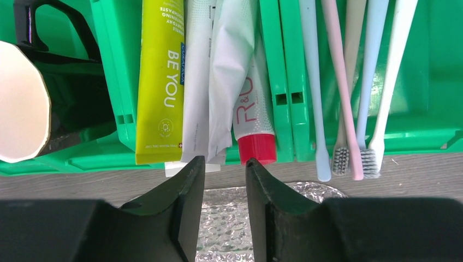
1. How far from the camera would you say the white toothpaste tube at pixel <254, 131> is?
The z-distance from the camera to the white toothpaste tube at pixel <254, 131> is 16.4 centimeters.
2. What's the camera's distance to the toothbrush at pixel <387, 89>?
The toothbrush at pixel <387, 89> lies at roughly 16.2 centimeters from the camera.
